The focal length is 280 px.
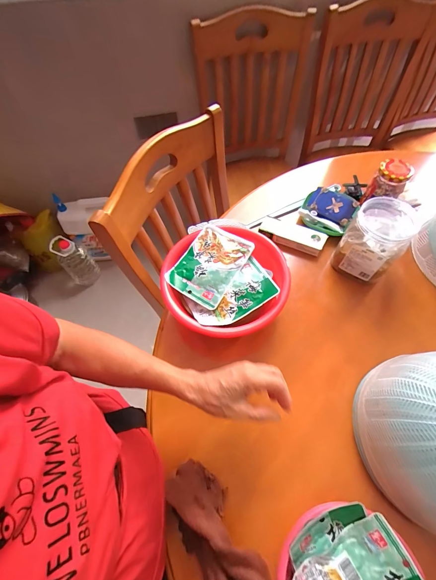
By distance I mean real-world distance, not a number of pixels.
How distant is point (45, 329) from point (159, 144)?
17.49 inches

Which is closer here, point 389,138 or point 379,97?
point 379,97

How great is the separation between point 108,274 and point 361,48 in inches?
57.57

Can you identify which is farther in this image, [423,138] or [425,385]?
[423,138]

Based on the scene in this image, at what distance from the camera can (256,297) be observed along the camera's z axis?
48.9 centimetres

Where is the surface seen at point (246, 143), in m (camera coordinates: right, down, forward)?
(0.123, -0.648, 1.234)

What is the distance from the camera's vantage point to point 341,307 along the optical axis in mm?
562

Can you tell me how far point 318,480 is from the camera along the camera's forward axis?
0.411m

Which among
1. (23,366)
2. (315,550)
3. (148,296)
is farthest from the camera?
(148,296)

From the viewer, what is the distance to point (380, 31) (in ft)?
3.380

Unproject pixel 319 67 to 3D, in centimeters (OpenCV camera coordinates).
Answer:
(38.4, -84.4, 106.0)

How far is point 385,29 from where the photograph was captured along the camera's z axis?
3.366 feet

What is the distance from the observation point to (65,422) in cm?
25.7

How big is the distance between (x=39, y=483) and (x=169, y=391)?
15.3 cm

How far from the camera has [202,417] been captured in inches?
18.40

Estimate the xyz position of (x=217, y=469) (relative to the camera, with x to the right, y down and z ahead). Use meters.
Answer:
(0.000, 0.277, 0.432)

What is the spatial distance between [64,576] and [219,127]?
0.764 m

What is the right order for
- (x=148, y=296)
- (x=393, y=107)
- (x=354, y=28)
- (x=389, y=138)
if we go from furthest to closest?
(x=389, y=138)
(x=393, y=107)
(x=354, y=28)
(x=148, y=296)

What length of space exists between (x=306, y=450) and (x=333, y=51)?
1.293m

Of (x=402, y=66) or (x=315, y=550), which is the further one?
(x=402, y=66)

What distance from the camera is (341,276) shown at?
0.594m

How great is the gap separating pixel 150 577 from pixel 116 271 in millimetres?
1298

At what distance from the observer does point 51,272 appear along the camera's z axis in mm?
1457
